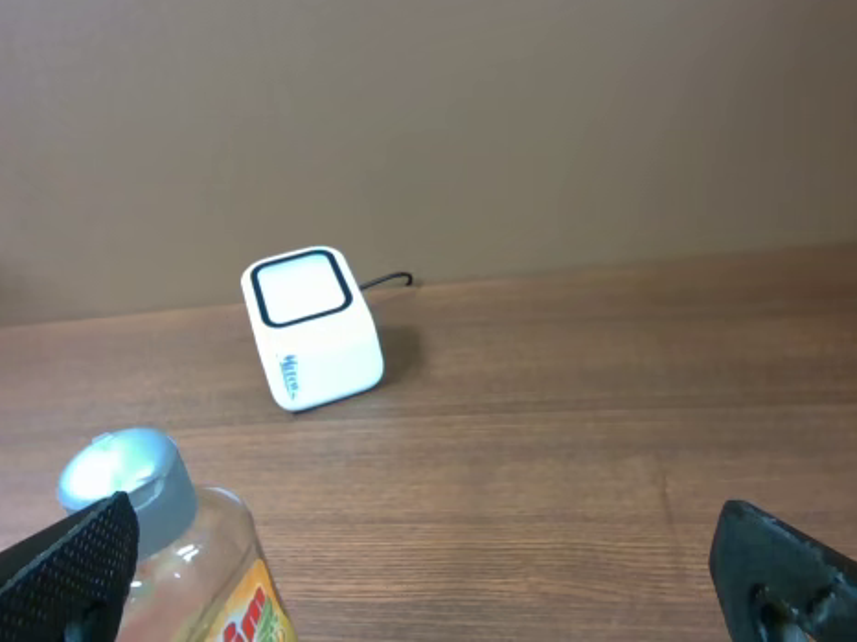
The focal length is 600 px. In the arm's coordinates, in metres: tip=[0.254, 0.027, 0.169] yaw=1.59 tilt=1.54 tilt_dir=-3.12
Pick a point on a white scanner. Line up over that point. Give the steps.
White scanner: at (313, 330)
Spot straight below the gripper: below the image
Gap right in the image ~ -0.105 m
Gap up in the image ~ 0.328 m
Image right, in the arm's axes = (cos(yaw), sin(yaw)) = (cos(1.59), sin(1.59)) = (-0.019, 1.000)
Image up, in the arm's axes = (-sin(yaw), cos(yaw)) = (-1.000, -0.019)
Move = gap right * image right + gap up * image up = -0.105 * (-0.019, 1.000) + 0.328 * (-1.000, -0.019) = (-0.326, -0.111) m
Goal = tip + move = (0.254, 0.027) + (-0.326, -0.111) = (-0.072, -0.084) m
Length of the move = sqrt((-0.326)**2 + (-0.111)**2) = 0.344 m
Lined up before moving (within 0.02 m)? 0.344 >= 0.02, so no
